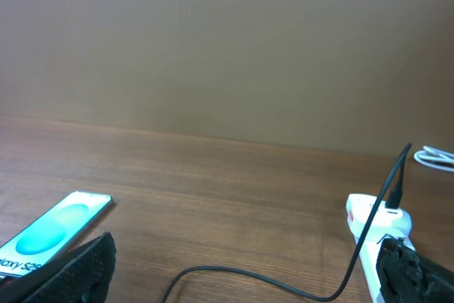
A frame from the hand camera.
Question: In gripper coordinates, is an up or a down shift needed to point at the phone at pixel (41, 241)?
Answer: Down

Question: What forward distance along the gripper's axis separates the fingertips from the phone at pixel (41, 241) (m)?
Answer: About 0.173 metres

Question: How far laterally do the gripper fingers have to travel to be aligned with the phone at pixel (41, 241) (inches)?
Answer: 9.6 inches left

